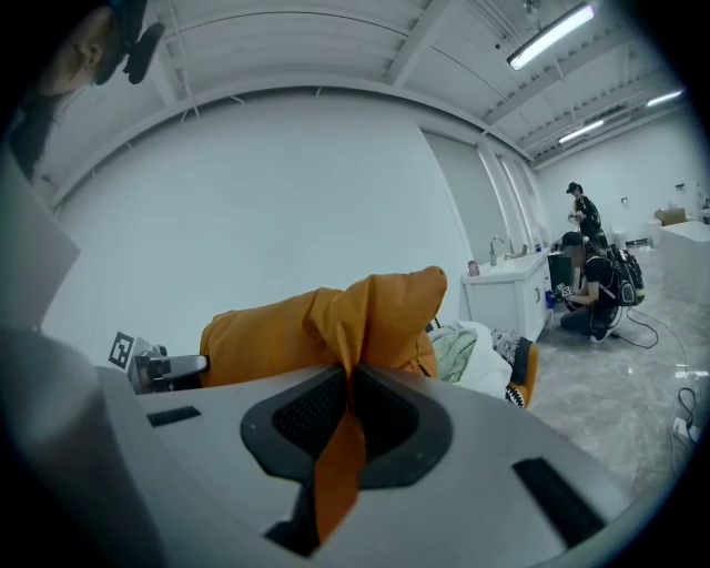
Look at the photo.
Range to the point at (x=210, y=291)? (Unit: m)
Roughly 0.74 m.

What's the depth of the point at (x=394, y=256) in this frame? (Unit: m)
1.08 m or so.

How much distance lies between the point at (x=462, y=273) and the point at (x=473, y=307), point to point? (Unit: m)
That's roughly 0.31 m.

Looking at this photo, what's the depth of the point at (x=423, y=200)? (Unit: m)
Its depth is about 1.21 m.

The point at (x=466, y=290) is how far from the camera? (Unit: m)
Estimated at 1.26 m.

